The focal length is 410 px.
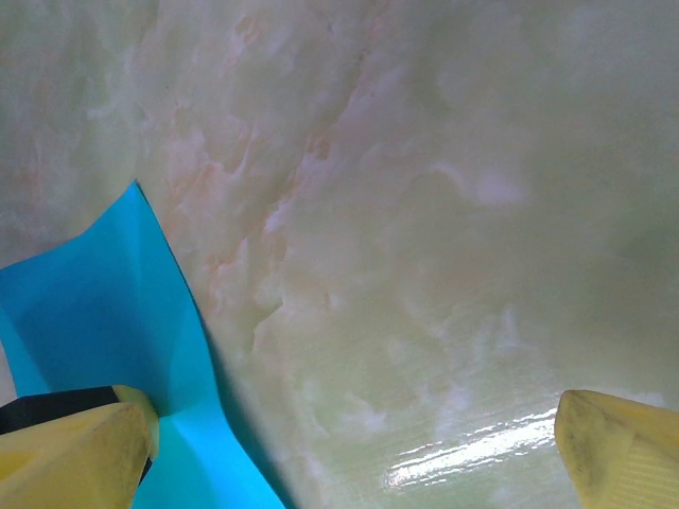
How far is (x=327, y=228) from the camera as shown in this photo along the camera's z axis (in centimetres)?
14.2

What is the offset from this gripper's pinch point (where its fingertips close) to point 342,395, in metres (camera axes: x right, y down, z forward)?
(-0.002, 0.014, 0.057)

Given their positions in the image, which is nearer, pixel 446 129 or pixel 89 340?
pixel 446 129

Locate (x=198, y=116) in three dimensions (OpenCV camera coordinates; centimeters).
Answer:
(-5.6, -5.4, 15.9)

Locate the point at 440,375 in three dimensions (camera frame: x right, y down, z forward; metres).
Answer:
(0.032, 0.039, 0.132)

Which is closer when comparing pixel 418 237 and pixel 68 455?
pixel 68 455

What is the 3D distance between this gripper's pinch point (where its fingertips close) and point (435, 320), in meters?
0.05

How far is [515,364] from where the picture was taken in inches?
4.77

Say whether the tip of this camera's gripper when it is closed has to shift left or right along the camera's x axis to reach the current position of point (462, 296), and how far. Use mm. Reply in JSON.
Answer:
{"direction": "right", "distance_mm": 34}

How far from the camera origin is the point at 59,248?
0.708 feet

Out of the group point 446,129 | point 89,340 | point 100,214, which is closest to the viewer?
point 446,129

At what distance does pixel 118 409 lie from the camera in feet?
0.28

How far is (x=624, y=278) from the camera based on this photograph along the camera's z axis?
10.5cm

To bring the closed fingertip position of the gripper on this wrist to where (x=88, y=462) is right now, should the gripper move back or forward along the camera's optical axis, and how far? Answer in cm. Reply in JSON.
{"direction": "back", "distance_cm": 1.8}

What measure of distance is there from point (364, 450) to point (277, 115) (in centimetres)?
12.4

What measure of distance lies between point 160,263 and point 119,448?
0.11 meters

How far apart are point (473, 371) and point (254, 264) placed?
3.43 inches

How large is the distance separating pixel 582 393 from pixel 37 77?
10.19 inches

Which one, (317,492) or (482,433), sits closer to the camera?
(482,433)

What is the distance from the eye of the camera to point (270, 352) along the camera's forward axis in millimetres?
162

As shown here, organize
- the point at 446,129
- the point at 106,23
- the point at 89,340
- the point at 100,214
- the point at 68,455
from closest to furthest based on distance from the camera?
the point at 68,455 → the point at 446,129 → the point at 106,23 → the point at 100,214 → the point at 89,340

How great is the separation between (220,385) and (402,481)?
0.277ft

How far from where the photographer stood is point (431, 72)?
119mm

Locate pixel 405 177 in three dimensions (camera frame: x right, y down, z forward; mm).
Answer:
(19, -24, 127)

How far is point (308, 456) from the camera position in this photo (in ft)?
0.53

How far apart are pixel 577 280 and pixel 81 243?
0.22 m

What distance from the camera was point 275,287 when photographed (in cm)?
15.6
